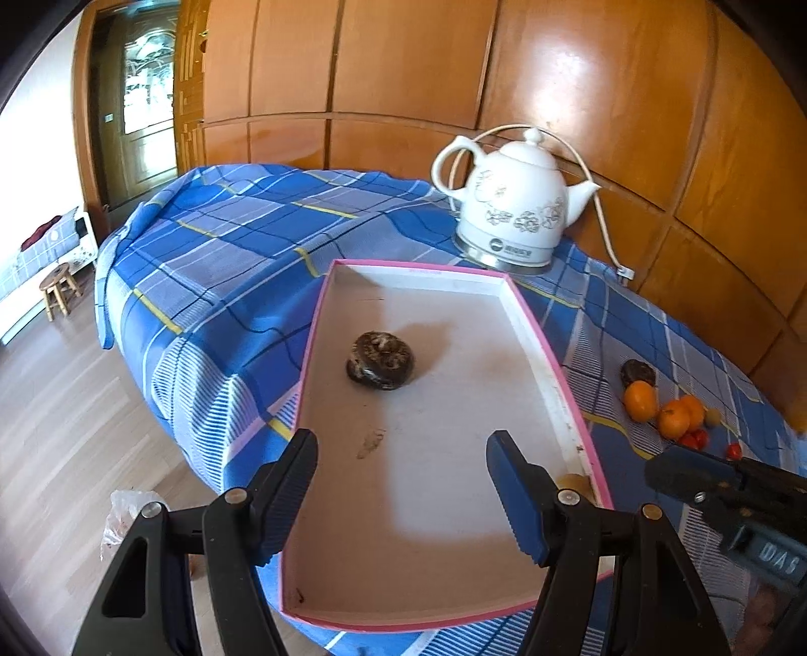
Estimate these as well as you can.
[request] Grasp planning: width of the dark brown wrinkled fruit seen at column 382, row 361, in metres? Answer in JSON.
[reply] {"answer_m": 0.046}
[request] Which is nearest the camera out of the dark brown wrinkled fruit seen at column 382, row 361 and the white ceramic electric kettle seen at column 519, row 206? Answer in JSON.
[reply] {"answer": "dark brown wrinkled fruit"}
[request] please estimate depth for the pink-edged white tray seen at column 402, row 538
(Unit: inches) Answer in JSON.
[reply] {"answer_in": 6.0}
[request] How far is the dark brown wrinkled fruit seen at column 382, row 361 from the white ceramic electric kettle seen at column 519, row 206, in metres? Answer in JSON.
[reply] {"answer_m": 0.267}
